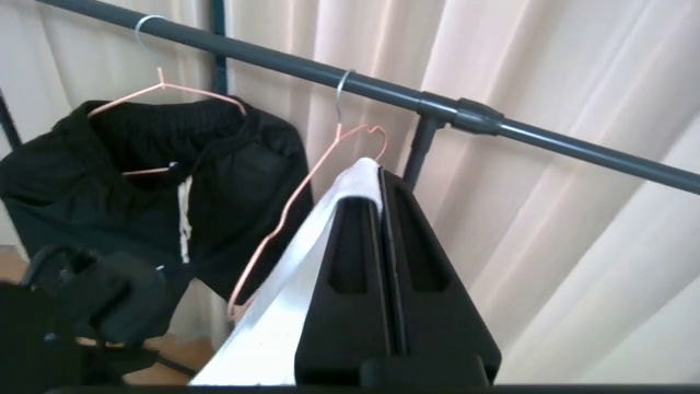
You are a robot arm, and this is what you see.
1. How far is point (502, 102) from point (680, 154) in centimeters? Answer in JSON.
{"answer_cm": 25.7}
2. Does the camera see point (96, 71) at a greater distance than point (680, 154)? Answer in JSON.
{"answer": true}
3. What's the distance from my viewpoint to point (251, 155) in centimeters? Answer in JSON.
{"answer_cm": 60.1}
4. What distance is point (594, 21) from the camera at in centimeters? Answer in JSON.
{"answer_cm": 46.7}
